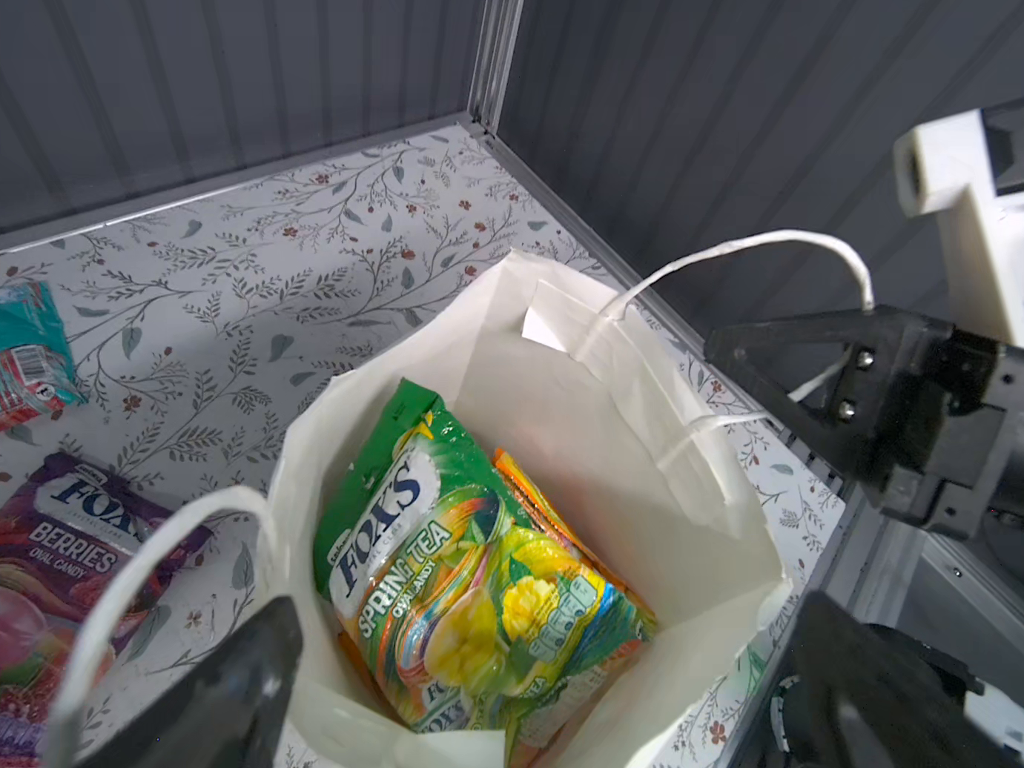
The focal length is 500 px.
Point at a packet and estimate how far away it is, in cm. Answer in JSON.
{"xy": [494, 626], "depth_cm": 23.6}
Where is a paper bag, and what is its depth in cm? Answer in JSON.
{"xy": [603, 422], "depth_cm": 29.6}
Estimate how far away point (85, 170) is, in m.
0.497
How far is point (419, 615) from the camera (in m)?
0.248
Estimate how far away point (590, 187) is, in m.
0.748
